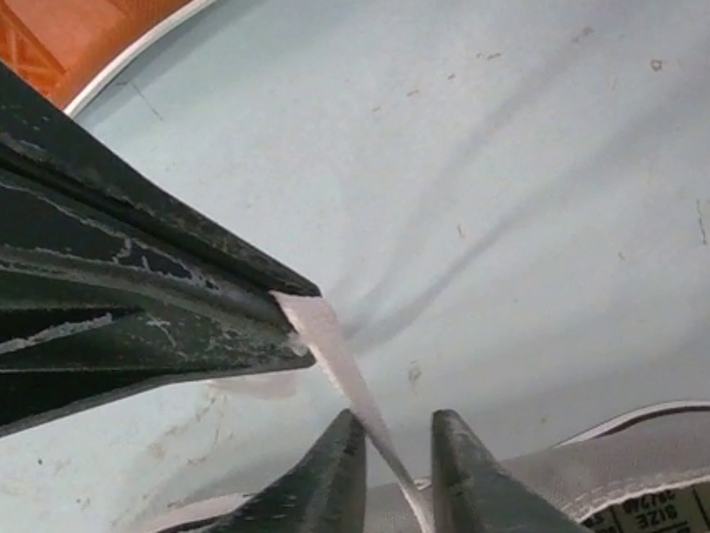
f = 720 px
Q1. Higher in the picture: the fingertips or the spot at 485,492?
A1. the fingertips

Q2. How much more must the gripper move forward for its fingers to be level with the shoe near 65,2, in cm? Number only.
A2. 17.7

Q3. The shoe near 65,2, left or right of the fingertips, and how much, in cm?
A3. 12.0 to the left

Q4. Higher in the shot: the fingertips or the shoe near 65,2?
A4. the shoe near 65,2

